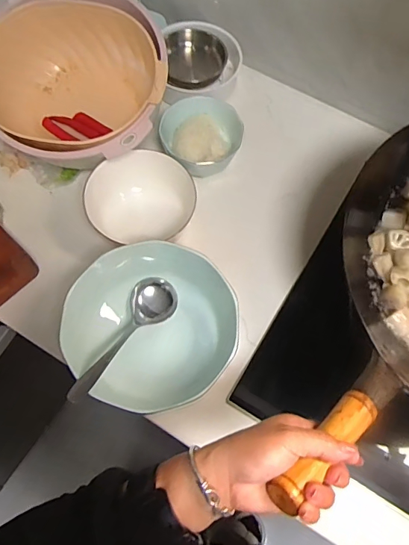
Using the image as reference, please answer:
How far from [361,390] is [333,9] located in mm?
545

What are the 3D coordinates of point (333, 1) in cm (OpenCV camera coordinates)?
(18.6, -39.0, 60.9)

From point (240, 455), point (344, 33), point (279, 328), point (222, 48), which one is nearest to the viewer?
point (240, 455)

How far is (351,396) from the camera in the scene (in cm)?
37.6

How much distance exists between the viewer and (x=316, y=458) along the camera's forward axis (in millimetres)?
327

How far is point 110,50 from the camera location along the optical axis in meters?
0.654

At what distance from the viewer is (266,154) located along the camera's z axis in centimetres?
70.7

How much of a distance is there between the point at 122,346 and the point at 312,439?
0.910ft

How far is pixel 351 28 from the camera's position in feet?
2.052

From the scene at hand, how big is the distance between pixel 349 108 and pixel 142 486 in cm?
68.9

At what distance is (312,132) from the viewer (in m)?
0.725

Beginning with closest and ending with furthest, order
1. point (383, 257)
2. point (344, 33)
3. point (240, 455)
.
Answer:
point (240, 455) < point (383, 257) < point (344, 33)

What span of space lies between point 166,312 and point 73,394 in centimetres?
16.7

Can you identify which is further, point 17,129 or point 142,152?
point 17,129

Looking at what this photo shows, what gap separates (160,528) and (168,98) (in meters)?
0.615

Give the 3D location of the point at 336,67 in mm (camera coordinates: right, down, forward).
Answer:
(215, -334, 693)

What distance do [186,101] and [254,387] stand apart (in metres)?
0.436

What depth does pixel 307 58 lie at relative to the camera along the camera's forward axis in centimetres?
70.2

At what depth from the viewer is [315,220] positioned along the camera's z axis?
665mm

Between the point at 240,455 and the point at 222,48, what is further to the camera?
the point at 222,48

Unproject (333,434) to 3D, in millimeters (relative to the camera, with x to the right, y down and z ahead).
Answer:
(107, 134, 351)

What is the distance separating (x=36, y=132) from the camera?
692mm

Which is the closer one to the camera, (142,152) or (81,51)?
(142,152)
